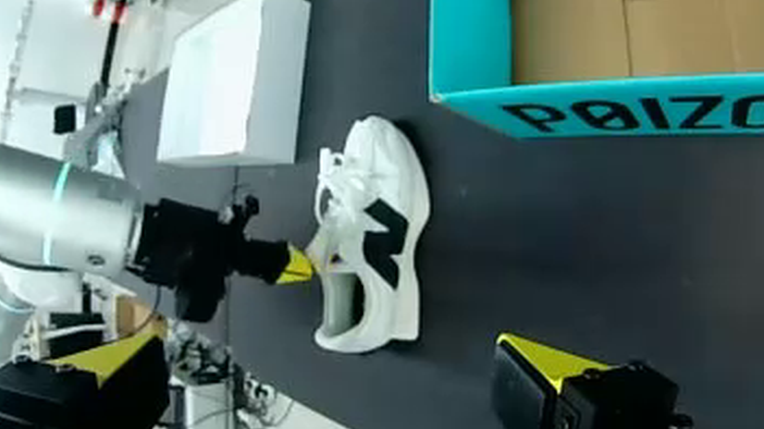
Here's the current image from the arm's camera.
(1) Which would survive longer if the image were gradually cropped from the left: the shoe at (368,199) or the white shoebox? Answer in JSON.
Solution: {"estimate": "the shoe"}
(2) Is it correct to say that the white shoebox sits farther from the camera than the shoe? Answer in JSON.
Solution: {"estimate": "yes"}
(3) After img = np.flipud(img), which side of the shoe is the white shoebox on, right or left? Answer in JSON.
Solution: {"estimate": "left"}
